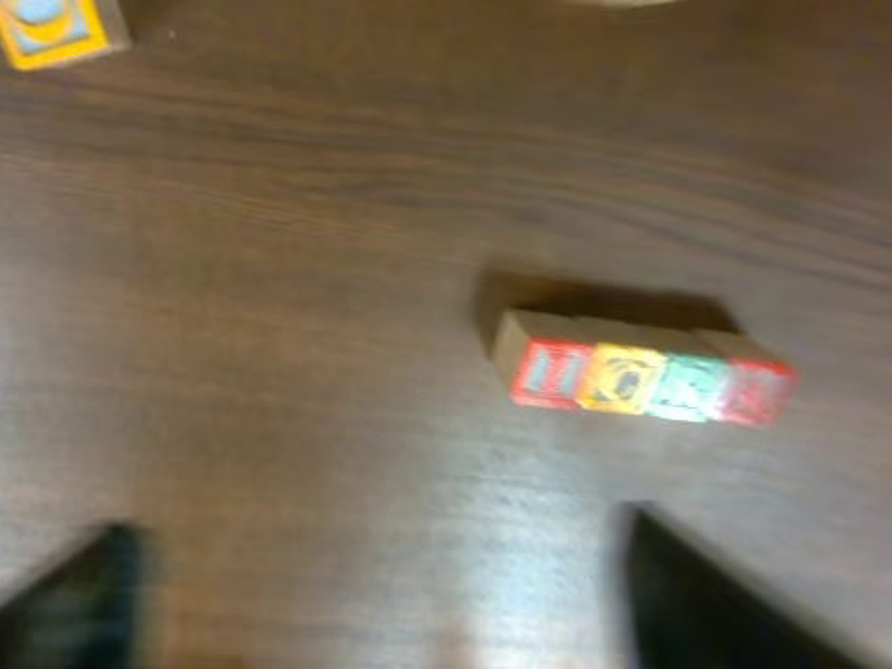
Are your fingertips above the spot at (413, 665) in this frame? Yes.
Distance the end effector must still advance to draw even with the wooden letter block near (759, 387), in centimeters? Still 15.2cm.
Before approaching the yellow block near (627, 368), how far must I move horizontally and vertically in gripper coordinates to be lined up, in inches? It's 4.4in right and 2.0in down.
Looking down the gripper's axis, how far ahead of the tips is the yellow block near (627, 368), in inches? About 5.8in.
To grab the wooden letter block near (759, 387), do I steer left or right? Looks like right.
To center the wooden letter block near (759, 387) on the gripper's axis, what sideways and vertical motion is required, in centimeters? Move 17.2cm right and 6.2cm down.
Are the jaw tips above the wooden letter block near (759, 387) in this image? No.
